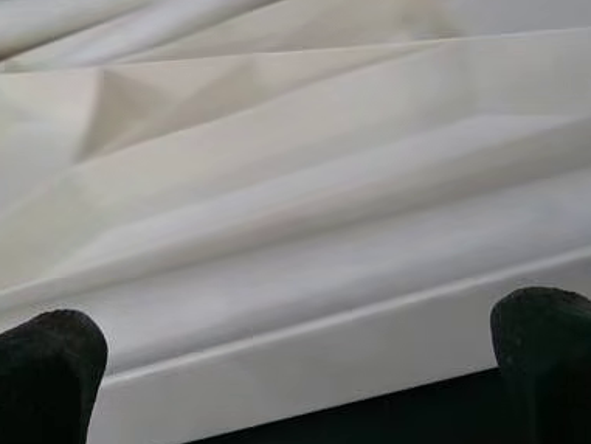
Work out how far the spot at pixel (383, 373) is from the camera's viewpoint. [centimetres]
18.6
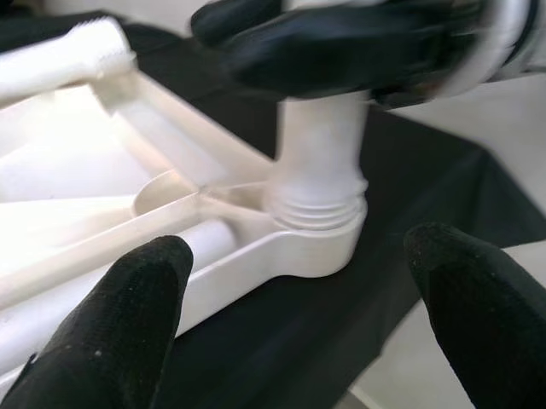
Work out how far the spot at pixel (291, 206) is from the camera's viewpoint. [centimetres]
17.8
